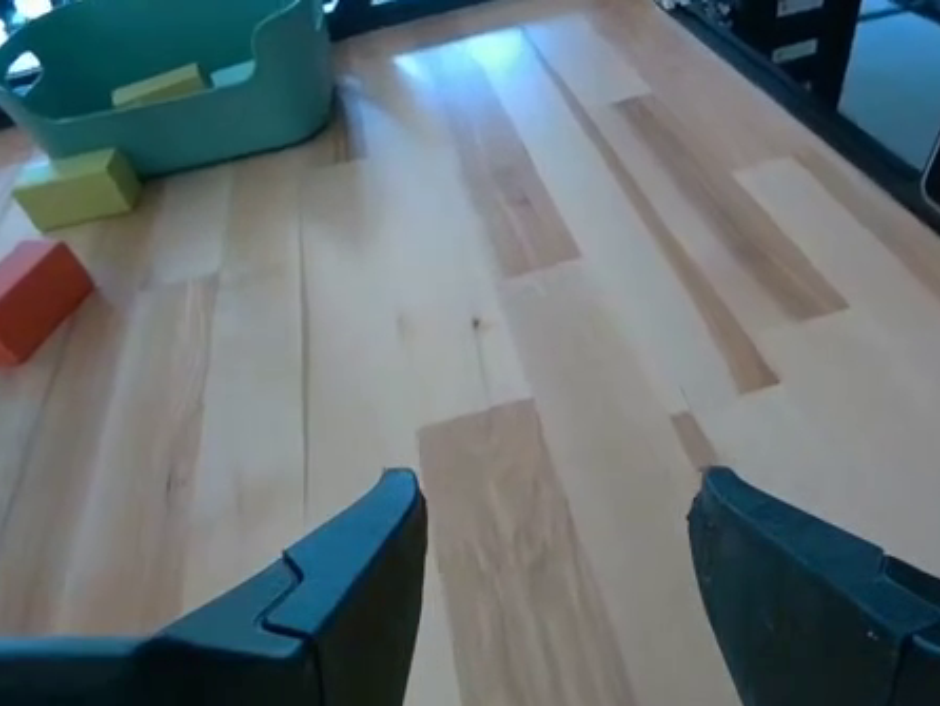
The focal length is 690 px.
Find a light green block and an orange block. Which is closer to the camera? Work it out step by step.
Light green block: pixel (81, 188), depth ≈ 40.7 cm
Orange block: pixel (15, 304), depth ≈ 33.1 cm
Depths: 33.1 < 40.7
Closer to the camera: orange block
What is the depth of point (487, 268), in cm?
32.5
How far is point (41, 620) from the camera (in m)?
0.232
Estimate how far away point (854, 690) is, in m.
0.065
